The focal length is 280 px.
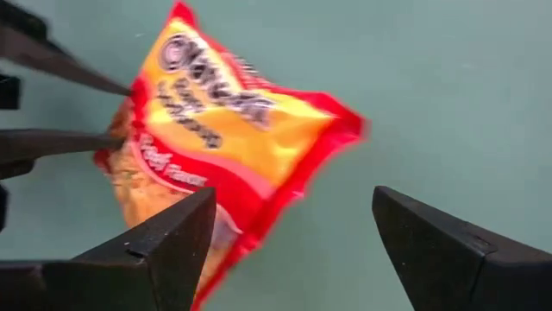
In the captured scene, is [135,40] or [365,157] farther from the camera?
[135,40]

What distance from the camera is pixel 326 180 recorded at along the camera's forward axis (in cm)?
16.1

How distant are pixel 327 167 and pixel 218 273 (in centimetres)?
8.0

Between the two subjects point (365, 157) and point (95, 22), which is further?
point (95, 22)

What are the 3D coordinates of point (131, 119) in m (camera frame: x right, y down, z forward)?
(-0.086, -0.022, 0.168)

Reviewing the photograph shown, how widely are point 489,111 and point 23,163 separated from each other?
0.26m

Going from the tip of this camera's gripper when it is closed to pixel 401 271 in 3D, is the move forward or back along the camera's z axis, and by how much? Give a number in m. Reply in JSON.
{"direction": "back", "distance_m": 0.021}

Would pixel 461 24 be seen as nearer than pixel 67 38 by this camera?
Yes

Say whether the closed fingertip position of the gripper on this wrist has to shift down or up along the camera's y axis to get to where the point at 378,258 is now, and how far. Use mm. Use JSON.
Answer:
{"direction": "down", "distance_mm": 37}

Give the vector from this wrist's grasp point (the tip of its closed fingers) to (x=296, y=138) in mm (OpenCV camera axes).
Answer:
(-1, -26, 13)

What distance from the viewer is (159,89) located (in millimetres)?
161

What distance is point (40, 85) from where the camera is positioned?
212mm

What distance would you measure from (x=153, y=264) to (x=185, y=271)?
0.02 m

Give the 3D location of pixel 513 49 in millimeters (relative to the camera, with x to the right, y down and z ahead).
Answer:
(124, -55, 144)

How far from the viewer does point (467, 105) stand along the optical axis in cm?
14.7

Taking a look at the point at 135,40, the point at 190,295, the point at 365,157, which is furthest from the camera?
the point at 135,40

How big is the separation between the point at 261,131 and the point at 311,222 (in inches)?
2.59

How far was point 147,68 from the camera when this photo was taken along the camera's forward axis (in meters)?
0.17

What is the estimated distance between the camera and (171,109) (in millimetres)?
152

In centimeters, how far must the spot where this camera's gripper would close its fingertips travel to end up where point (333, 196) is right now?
5.5

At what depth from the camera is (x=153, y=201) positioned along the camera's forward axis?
0.14m

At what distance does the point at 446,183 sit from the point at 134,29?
8.72 inches

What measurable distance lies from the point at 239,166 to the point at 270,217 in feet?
0.09

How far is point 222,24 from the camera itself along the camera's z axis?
0.598ft

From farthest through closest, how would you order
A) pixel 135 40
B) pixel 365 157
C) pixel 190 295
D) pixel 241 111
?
1. pixel 135 40
2. pixel 365 157
3. pixel 241 111
4. pixel 190 295

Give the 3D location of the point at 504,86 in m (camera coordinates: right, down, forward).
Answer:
(0.119, -0.036, 0.144)

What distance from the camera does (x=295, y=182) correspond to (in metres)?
0.12
